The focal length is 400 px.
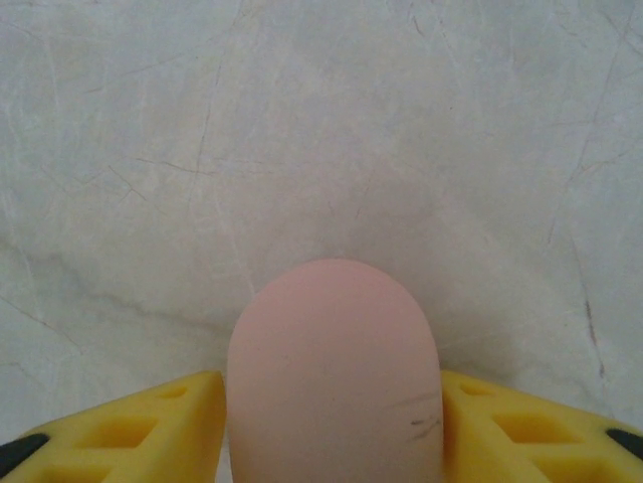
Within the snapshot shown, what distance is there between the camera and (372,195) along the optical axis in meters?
0.094

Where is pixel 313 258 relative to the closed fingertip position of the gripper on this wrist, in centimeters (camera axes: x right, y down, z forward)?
(-0.2, -3.1, 0.3)

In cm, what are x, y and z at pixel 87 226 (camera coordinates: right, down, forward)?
(-6.1, -0.4, 10.4)

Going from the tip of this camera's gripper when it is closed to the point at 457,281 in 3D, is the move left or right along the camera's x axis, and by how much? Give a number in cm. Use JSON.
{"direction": "right", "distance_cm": 3.1}

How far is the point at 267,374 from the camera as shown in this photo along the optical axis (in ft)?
0.235

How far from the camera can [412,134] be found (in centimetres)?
9.2

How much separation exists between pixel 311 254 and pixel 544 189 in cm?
5.5

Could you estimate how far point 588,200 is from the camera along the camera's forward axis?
87mm

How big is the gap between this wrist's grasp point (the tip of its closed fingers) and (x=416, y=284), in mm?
34

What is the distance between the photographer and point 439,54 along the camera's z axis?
9.0cm

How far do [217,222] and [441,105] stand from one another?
0.199ft

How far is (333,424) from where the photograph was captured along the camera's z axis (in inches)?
2.72

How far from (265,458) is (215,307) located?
41mm

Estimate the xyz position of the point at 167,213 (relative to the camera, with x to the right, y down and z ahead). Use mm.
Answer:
(-38, -7, 101)

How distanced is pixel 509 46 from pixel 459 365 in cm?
7.4

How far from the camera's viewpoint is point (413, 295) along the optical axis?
9.3cm

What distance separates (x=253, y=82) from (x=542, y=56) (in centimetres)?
6.6

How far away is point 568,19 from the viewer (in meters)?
0.086

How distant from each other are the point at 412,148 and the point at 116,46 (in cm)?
8.0

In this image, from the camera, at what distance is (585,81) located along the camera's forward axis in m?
0.087

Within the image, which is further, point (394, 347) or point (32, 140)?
point (32, 140)

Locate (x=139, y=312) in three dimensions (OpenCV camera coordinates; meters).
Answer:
(-0.046, 0.018, 0.103)

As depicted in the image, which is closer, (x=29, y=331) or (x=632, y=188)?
(x=632, y=188)
